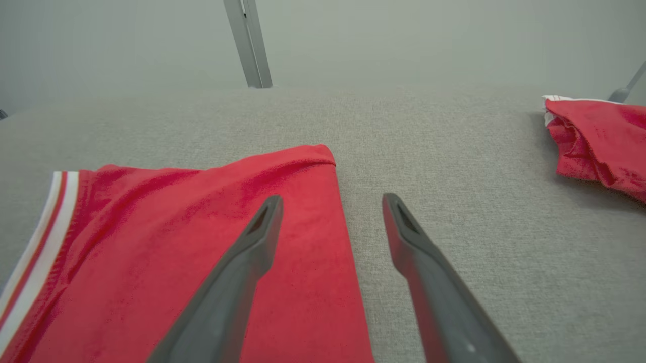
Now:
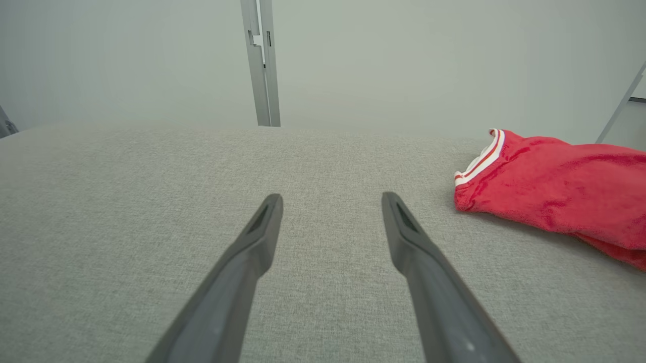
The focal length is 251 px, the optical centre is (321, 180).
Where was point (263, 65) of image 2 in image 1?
[244, 15]
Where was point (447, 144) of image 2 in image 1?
[459, 93]
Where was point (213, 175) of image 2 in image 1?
[183, 158]
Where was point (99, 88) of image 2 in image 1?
[75, 62]
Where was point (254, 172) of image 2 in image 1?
[229, 150]
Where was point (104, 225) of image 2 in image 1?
hidden
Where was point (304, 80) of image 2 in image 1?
[292, 26]
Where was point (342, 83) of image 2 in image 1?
[337, 26]
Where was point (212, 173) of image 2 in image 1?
[182, 156]
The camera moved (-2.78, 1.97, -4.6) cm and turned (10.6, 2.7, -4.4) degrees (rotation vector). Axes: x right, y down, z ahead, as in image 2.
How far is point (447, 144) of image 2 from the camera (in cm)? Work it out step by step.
Match in image 1: (459, 93)
Lens distortion: small
With the camera's turn undone = (459, 93) rotated by (-10.6, -2.7, 4.4) degrees = (443, 153)
Parallax in y = 153 - 144 = 9 px, too small to triangulate
Depth by eye: about 41.9 cm
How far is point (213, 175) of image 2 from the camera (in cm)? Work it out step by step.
Match in image 1: (183, 158)
Lens distortion: small
With the camera's turn undone = (183, 158) rotated by (-10.6, -2.7, 4.4) degrees = (168, 193)
Parallax in x = 168 - 213 = -45 px
Pixels from centre = 168 - 321 = -153 px
Depth = (focal length * move right - pixels from centre * move ahead) / parallax = (251 * (-2.78) - (-153) * (-4.6)) / (-45) = (-697.78 - 703.8) / (-45) = -1401.58 / (-45) = 31.1 cm
